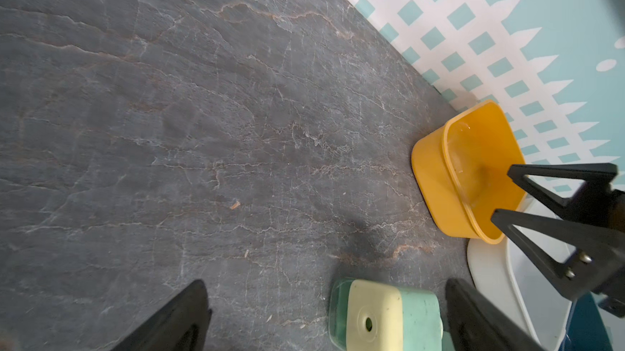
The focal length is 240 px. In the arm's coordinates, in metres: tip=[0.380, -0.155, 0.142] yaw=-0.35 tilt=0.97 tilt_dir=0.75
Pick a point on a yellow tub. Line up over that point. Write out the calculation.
Yellow tub: at (463, 158)
Going straight down, the gripper lands at: (237, 275)
Error right in the picture ≈ 0.379 m
Error up in the picture ≈ 0.169 m
Picture right, in the arm's axes = (cos(yaw), sin(yaw)) = (cos(-0.35), sin(-0.35)) = (0.939, -0.343)
Picture up, in the arm's axes = (-sin(yaw), cos(yaw)) = (0.343, 0.939)
Move = error right · picture right + error up · picture up = 0.379 · (0.939, -0.343) + 0.169 · (0.343, 0.939) = (0.414, 0.029) m
New position = tip + move = (0.380, -0.155) + (0.414, 0.029) = (0.794, -0.126) m
Distance to move = √(0.414² + 0.029²) = 0.415 m
Lined up already (within 0.02 m)? 0.415 ≥ 0.02, so no
